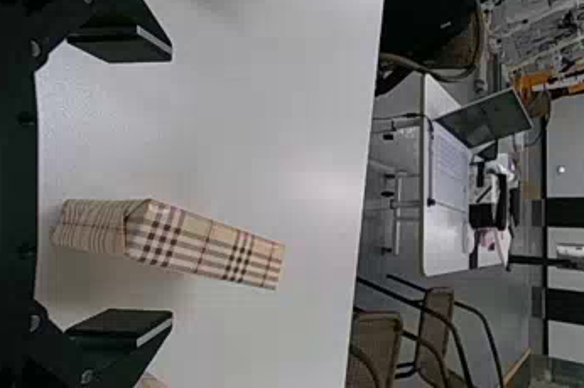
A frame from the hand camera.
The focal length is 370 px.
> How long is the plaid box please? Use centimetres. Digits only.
13.8
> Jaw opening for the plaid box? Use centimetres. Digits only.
2.9
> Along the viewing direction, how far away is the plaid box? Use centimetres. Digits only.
17.4
